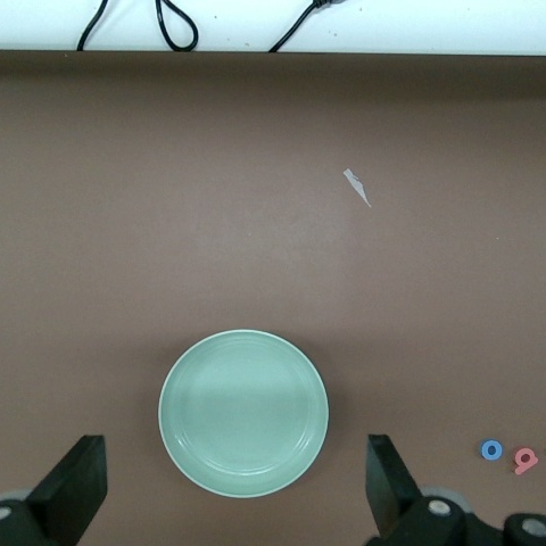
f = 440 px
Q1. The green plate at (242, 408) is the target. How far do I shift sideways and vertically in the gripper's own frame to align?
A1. 1.8 cm left, then 13.0 cm down

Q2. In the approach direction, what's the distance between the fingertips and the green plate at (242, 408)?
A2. Roughly 36.4 cm

